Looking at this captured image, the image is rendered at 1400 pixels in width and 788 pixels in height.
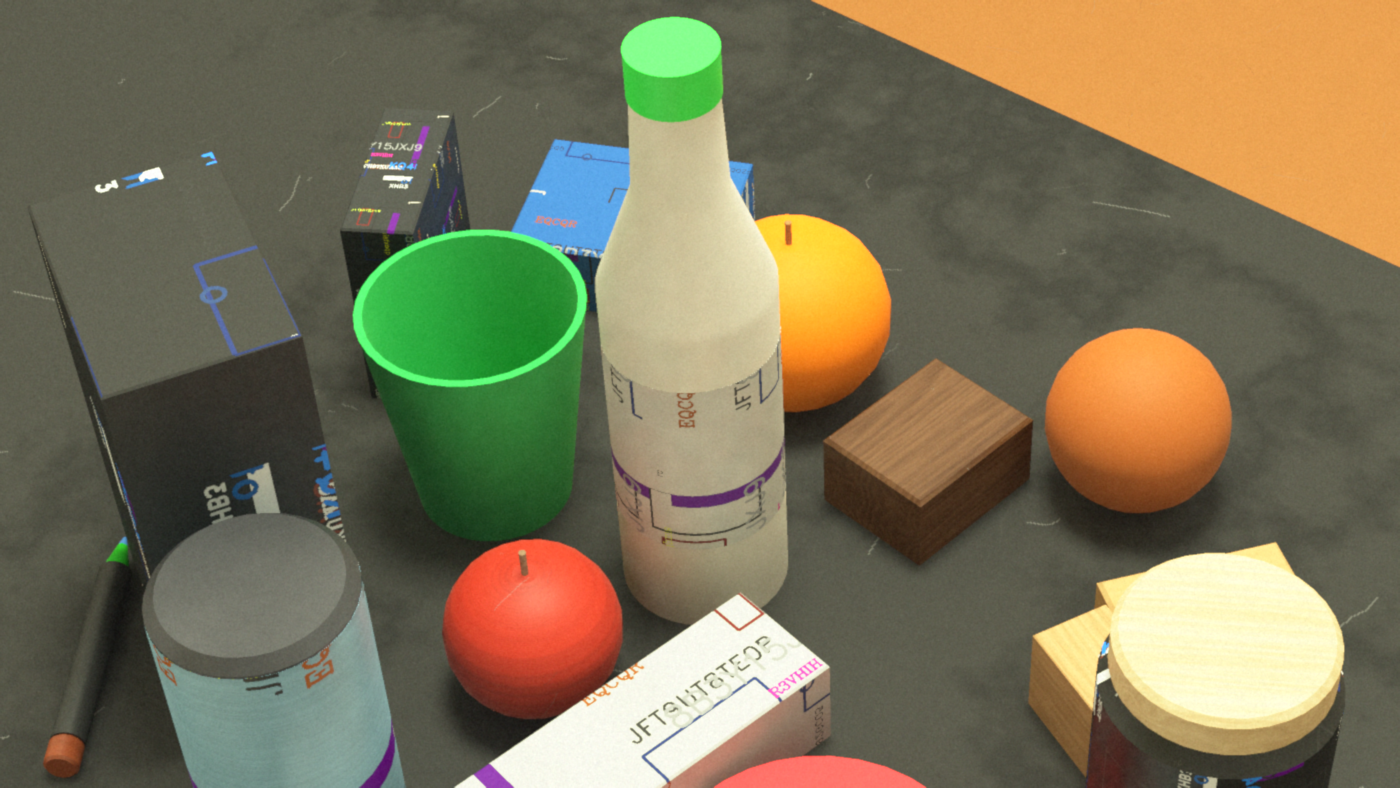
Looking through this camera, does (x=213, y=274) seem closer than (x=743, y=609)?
Yes

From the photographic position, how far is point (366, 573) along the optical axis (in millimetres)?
930

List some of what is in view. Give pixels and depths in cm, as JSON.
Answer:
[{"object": "cup", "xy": [473, 329], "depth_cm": 94.7}, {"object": "ball", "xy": [1138, 420], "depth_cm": 88.8}]

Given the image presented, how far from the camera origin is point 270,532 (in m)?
0.778

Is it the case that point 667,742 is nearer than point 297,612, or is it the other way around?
point 297,612

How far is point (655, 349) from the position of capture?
0.813 metres

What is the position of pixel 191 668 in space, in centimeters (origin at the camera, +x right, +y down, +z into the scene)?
(-14.9, 8.1, 74.6)

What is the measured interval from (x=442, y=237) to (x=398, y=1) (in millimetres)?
298

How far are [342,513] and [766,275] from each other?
221 millimetres

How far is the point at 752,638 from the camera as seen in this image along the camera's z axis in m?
0.849

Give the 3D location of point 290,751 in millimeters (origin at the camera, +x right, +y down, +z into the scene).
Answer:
(-124, 108, 769)

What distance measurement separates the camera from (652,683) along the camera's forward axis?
32.97 inches

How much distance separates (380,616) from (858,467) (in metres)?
0.180

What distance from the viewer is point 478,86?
1139mm

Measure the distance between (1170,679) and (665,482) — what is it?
22.8cm

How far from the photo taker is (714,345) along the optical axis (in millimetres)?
811

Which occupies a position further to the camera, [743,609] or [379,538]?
[379,538]

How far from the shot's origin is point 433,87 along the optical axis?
1.140m
